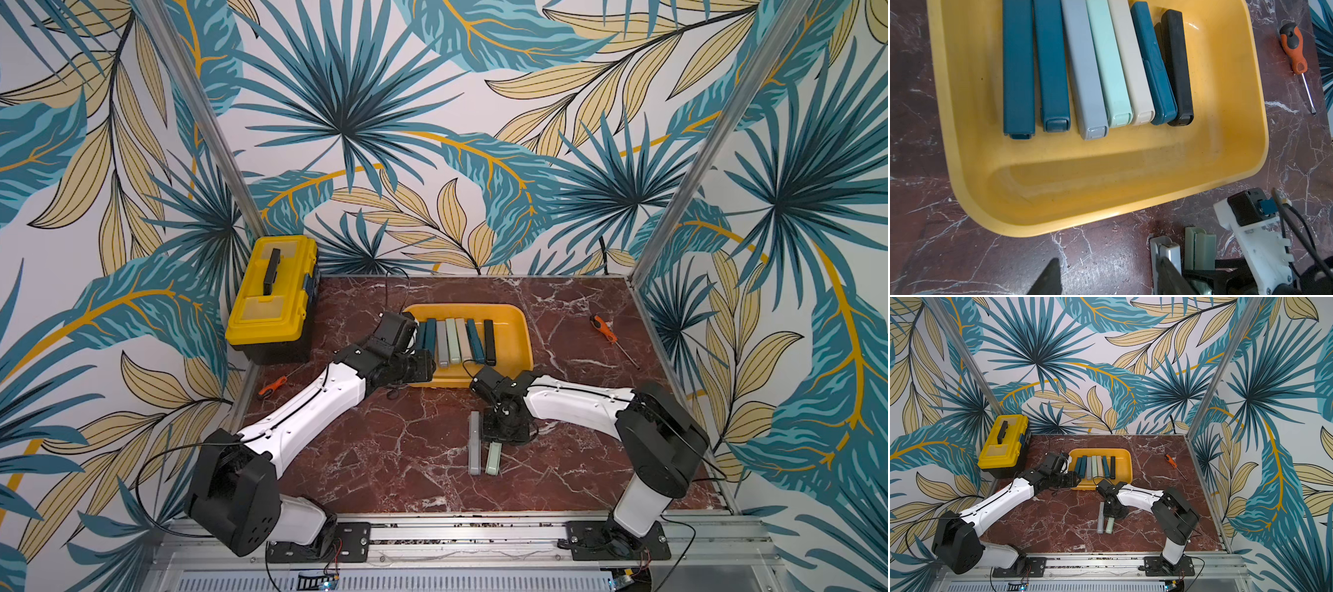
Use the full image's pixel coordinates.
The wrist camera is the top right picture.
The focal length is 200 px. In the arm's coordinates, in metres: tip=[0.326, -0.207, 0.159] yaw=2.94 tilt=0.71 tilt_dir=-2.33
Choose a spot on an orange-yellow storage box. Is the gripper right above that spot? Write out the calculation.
Orange-yellow storage box: at (1041, 225)
Where the gripper would land: (1072, 231)
Offset right in the image ≈ -0.024 m
Offset up in the image ≈ 0.006 m
Image right, in the arm's axes = (cos(yaw), sin(yaw)) = (cos(2.94), sin(2.94)) = (-0.980, 0.200)
Image up, in the arm's axes = (-sin(yaw), cos(yaw)) = (-0.200, -0.980)
Move = offset right · image right + offset up · image up = -0.024 · (-0.980, 0.200) + 0.006 · (-0.200, -0.980) = (0.022, -0.011) m
Goal = tip + move = (0.326, -0.207) + (0.022, -0.011) = (0.348, -0.218) m
Distance to move = √(0.022² + (-0.011)²) = 0.025 m
Lined up (within 0.02 m)? 0.025 ≥ 0.02, so no
